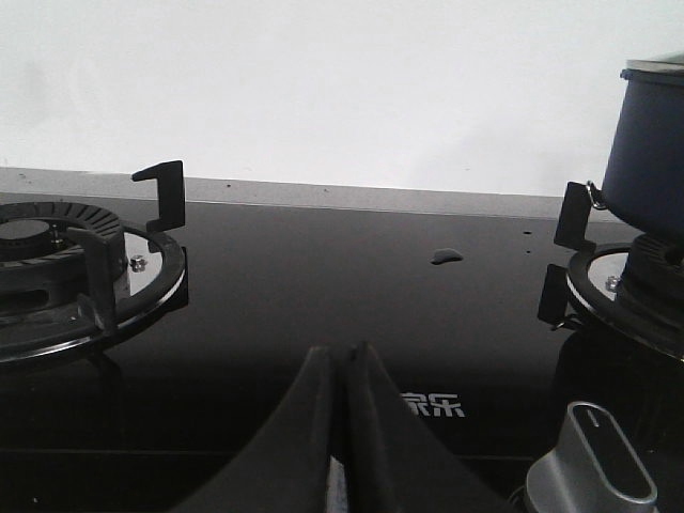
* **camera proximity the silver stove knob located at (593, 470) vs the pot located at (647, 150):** The silver stove knob
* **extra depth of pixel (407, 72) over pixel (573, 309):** 0.193 m
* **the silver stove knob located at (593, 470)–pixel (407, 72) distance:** 0.441 m
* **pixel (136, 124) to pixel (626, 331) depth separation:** 0.234 m
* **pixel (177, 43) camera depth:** 0.516 m
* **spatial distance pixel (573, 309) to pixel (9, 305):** 0.331 m
